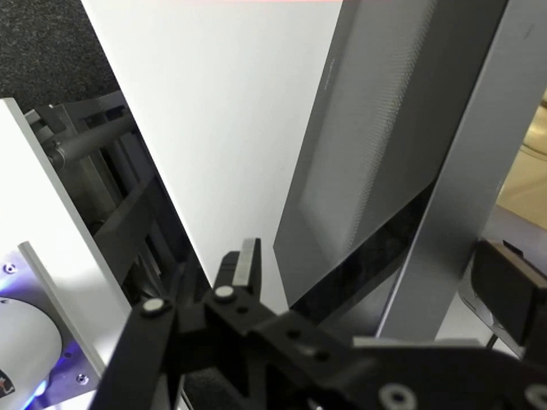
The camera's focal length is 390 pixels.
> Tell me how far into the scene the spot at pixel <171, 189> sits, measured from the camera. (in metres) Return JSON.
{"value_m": 0.397}
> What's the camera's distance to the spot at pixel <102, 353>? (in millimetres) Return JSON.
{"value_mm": 617}
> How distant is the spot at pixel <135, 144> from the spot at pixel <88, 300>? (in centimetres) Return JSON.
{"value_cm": 68.9}
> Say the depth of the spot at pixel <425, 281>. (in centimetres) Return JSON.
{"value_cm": 15.2}
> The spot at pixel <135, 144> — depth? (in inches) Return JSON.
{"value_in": 46.5}
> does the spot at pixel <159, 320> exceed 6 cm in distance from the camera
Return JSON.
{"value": true}
